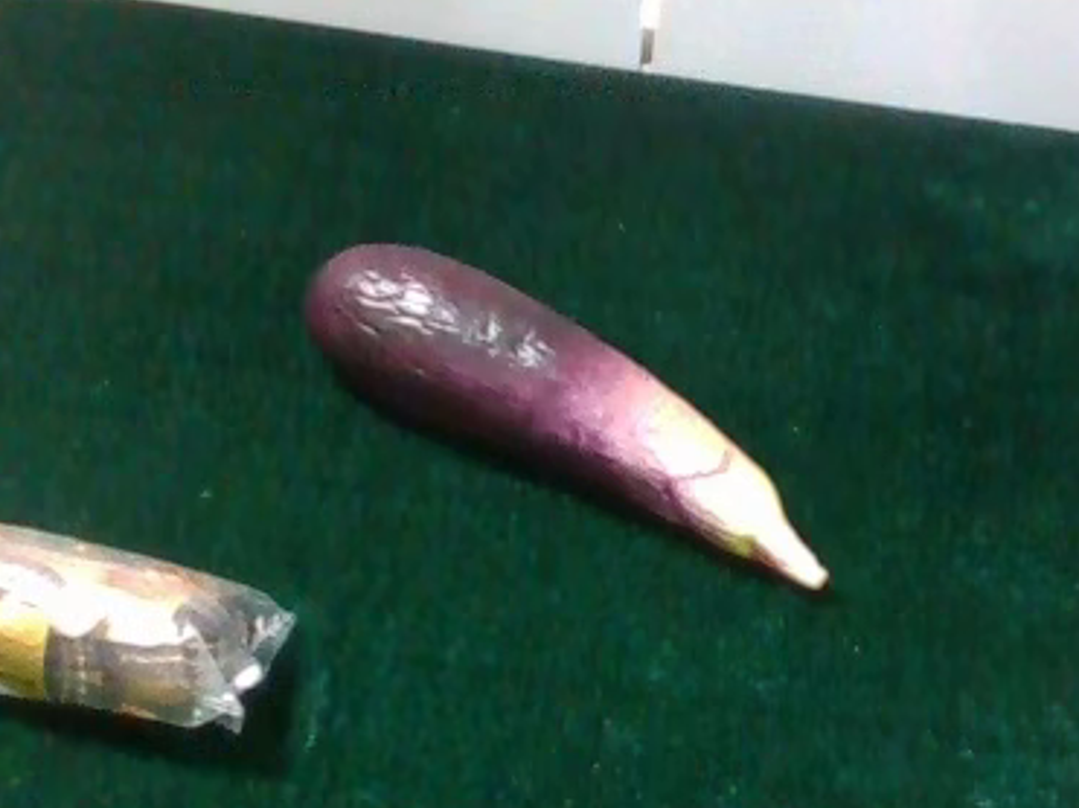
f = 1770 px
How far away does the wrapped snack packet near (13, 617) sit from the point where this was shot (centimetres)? 42.6 centimetres
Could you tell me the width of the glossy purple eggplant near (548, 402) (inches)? 1.6 inches
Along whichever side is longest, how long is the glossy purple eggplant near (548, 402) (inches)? 5.7 inches
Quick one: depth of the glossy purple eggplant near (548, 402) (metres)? 0.495 metres
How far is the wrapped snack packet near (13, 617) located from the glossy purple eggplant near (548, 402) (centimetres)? 15.1 centimetres
